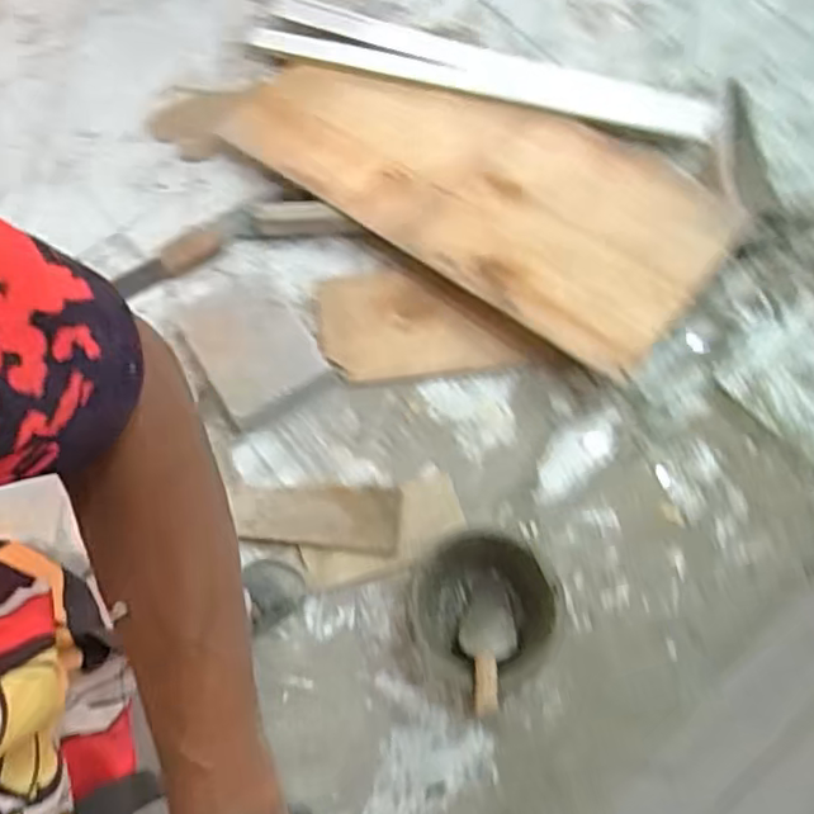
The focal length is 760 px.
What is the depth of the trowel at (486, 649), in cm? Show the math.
Endpoints: (472, 602), (496, 711)
Real span ≈ 17.0 cm
Span in pixels = sqrt((496 - 472)^2 + (711 - 602)^2) = 112 px
Distance = focal length * real span / span in pixels = 760 * 17.0 / 112 = 115.4 cm
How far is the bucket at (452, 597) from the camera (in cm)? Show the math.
Endpoints: (502, 532), (502, 695)
Real span ≈ 25.5 cm
Span in pixels = 695 - 532 = 163 px
Distance = focal length * real span / span in pixels = 760 * 25.5 / 163 = 118.9 cm
